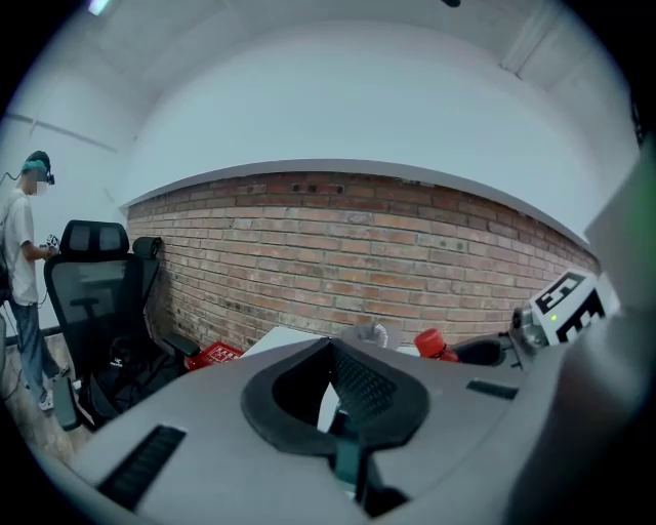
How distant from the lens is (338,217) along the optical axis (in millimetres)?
613

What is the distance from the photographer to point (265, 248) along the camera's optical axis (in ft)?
2.209

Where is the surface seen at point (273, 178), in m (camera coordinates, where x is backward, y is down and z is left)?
(-0.657, -0.395, 0.257)

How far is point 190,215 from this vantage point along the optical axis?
30.27 inches

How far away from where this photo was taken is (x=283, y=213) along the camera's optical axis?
65.4 cm

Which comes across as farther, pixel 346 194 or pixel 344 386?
pixel 346 194

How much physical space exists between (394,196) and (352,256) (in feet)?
0.995

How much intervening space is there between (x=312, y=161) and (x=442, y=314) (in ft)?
2.631

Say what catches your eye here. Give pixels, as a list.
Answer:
- person (23, 268)

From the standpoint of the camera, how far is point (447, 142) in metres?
0.395

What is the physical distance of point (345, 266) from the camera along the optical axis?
2.017ft

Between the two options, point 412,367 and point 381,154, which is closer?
point 412,367

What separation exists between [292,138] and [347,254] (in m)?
0.505

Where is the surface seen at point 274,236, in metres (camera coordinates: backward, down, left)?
(-0.665, -0.117, 0.239)

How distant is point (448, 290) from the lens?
547 millimetres

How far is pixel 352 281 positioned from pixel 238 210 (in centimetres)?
65.0

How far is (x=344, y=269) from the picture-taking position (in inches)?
24.24

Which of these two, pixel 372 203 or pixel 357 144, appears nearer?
pixel 357 144
